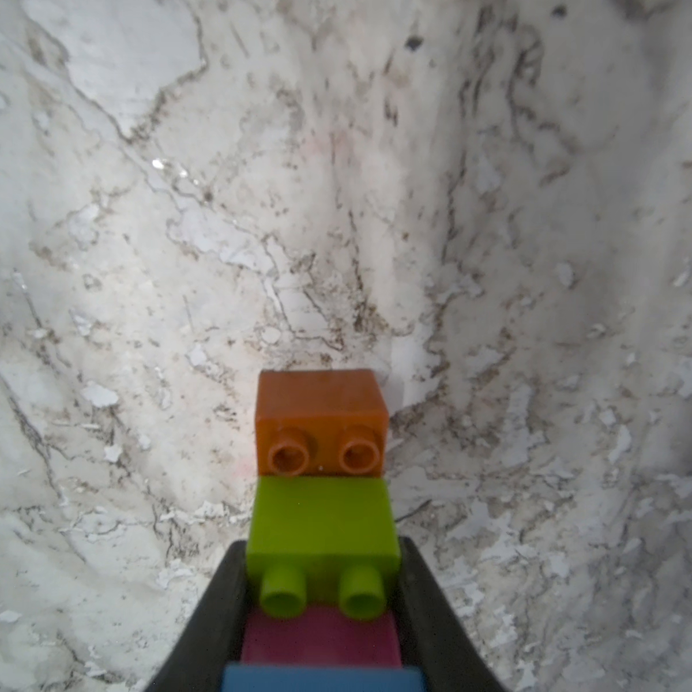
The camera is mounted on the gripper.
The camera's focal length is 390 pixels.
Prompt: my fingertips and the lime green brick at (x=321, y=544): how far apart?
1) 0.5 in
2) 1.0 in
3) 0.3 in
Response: 2

